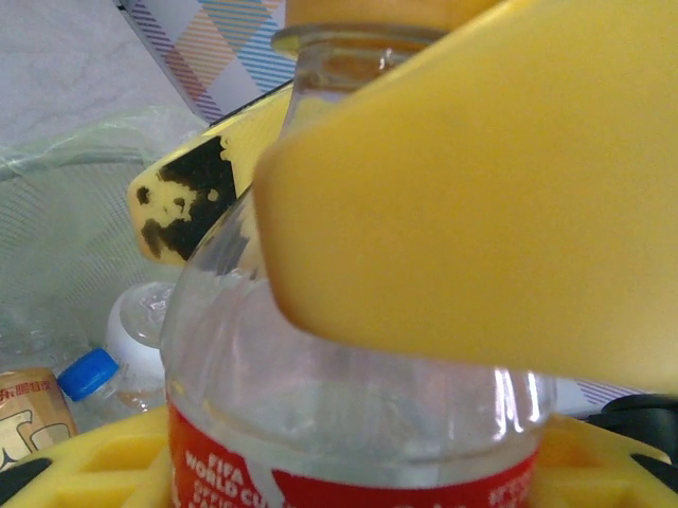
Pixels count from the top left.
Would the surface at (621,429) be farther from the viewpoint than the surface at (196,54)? No
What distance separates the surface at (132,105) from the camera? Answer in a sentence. Looking through the camera, the surface at (132,105) is about 0.563 meters away.
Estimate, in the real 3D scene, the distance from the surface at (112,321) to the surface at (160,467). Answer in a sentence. Measured in 3D, the distance from the surface at (112,321) to the surface at (160,467) is 0.243 meters.
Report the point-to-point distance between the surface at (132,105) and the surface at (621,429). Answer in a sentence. The Euclidean distance from the surface at (132,105) to the surface at (621,429) measures 0.651 meters.
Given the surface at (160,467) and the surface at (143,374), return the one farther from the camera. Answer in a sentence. Comparing the surface at (160,467) with the surface at (143,374), the object at greater depth is the surface at (143,374).
